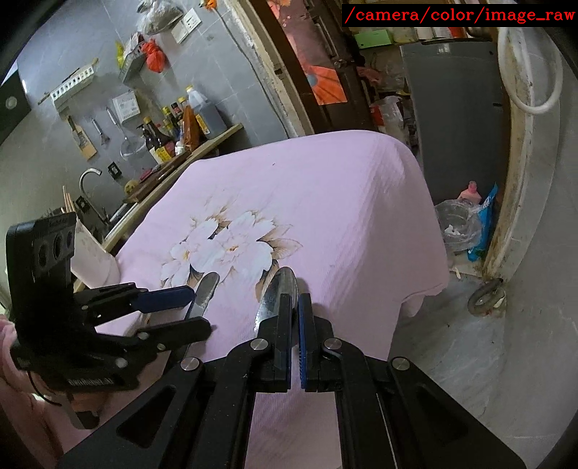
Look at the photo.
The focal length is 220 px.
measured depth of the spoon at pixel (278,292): 126 mm
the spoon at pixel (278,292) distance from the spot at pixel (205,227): 176 mm
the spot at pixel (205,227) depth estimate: 263 mm
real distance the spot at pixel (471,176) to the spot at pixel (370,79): 960 mm
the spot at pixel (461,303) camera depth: 650 mm
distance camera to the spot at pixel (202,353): 132 mm
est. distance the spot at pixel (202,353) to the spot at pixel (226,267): 80 mm
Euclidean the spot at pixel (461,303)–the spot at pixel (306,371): 895 mm
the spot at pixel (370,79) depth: 1144 mm
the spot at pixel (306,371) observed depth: 68 mm
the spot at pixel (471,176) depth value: 729 mm
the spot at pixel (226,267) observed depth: 189 mm
